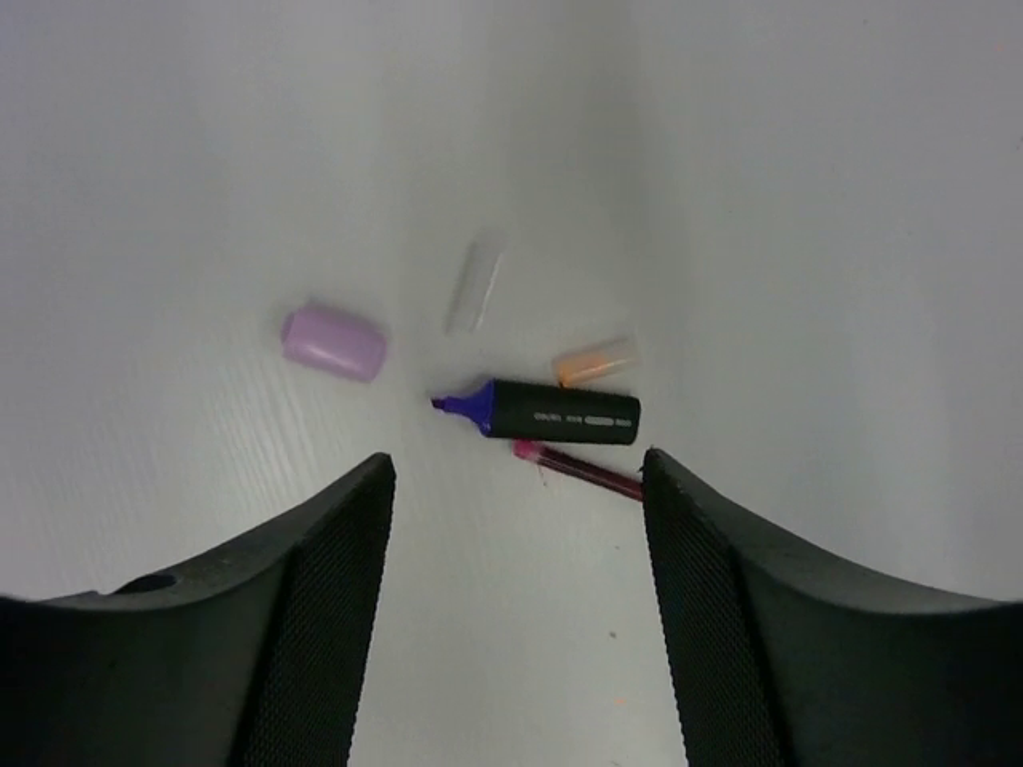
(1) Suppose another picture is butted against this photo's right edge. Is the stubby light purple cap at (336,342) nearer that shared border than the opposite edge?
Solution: no
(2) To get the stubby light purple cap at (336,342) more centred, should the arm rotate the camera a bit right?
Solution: no
